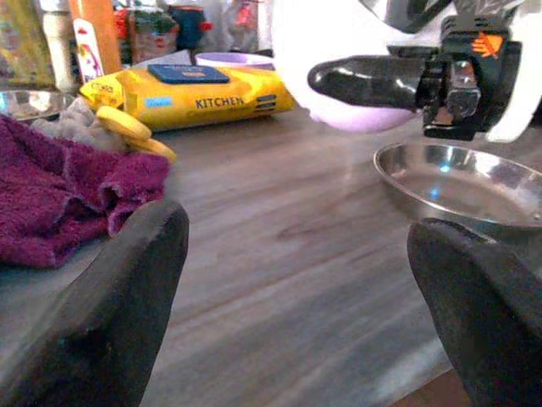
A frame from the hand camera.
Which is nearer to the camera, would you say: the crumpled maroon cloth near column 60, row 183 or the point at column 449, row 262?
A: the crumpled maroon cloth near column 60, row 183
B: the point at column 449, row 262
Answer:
B
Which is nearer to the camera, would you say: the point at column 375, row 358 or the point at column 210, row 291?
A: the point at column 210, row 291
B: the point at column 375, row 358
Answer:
B
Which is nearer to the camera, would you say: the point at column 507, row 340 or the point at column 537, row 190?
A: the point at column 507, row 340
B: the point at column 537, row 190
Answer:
A
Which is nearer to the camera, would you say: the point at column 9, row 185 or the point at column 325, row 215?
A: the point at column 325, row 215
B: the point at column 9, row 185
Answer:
B
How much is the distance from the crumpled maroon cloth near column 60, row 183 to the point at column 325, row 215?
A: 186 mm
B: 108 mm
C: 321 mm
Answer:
A
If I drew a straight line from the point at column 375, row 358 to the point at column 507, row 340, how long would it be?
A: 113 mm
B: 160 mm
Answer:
A
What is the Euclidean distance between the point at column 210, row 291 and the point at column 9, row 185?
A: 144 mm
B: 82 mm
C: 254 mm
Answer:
A
